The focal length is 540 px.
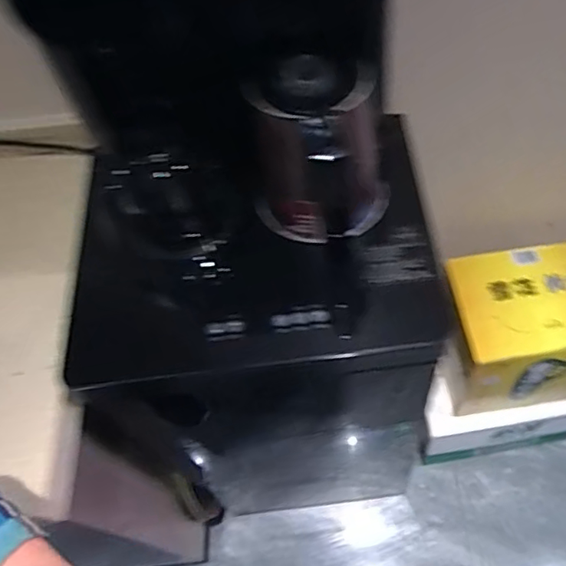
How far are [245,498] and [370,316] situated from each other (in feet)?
2.952

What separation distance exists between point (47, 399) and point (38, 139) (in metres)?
0.376

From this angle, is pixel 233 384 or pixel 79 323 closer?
pixel 79 323

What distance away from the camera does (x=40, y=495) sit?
0.553m

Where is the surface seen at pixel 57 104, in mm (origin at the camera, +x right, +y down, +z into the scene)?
(-277, -221, 757)

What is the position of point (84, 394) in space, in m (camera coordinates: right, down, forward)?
(-0.205, 0.122, 0.603)

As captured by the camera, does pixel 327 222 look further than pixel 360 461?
No

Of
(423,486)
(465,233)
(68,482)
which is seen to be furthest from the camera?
(423,486)

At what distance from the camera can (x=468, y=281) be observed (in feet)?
3.072

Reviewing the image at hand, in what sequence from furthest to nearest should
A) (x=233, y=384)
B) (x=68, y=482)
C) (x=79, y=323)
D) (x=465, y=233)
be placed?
(x=233, y=384), (x=465, y=233), (x=79, y=323), (x=68, y=482)

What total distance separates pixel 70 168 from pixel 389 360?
0.517m

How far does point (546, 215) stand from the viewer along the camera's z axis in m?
0.982

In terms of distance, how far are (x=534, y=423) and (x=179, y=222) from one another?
0.846m

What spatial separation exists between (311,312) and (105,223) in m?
0.274

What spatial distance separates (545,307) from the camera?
2.902 feet

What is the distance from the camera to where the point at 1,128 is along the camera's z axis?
0.791m

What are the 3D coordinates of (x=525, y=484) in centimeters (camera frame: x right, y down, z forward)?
(58.4, 48.3, 119.3)

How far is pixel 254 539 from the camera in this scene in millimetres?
1222

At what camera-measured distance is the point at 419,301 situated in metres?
0.571

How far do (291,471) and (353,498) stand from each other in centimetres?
18.4

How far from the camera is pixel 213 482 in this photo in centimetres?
134.2

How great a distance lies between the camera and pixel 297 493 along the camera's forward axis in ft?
4.297

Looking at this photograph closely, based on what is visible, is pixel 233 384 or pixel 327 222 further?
pixel 233 384
